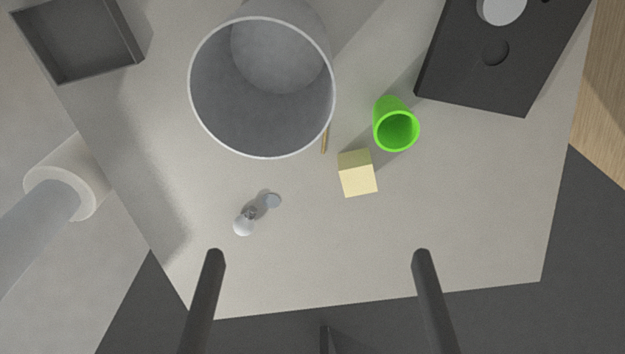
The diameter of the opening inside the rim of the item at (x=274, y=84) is 11 cm.
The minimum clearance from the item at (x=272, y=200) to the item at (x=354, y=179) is 9 cm.
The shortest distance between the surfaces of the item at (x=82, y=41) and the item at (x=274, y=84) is 9 cm.
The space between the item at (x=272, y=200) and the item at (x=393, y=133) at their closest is 16 cm.
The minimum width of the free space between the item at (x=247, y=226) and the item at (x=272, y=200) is 1 cm.
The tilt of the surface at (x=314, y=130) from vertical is 0 deg.
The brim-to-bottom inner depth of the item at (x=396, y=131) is 6 cm.
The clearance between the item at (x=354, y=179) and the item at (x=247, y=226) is 12 cm.
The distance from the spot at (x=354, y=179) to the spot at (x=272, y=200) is 13 cm.
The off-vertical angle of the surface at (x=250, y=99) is 1 deg.
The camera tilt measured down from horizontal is 56 deg.
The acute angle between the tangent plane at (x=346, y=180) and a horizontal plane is 0 deg.
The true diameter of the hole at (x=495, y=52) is 3 cm.
